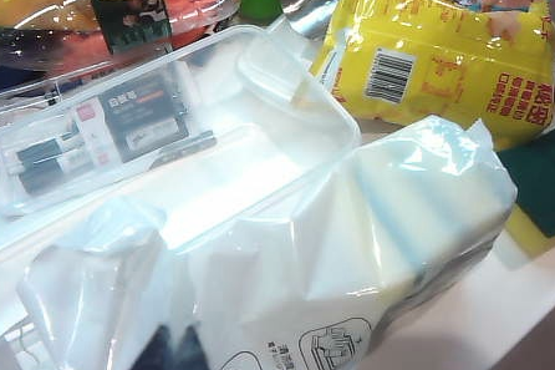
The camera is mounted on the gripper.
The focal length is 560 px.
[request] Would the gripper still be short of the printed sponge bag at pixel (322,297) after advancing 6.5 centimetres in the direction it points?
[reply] Yes
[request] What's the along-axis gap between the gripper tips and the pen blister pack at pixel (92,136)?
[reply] 0.331 metres
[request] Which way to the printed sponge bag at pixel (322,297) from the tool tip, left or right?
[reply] Right
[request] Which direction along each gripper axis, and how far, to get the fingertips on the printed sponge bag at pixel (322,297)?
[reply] 0.052 metres right / 0.131 metres down / 0.139 metres forward
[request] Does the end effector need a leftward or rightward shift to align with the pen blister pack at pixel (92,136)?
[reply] Left
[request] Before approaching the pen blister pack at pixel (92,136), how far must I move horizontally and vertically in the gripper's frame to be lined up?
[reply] 0.108 metres left / 0.152 metres down
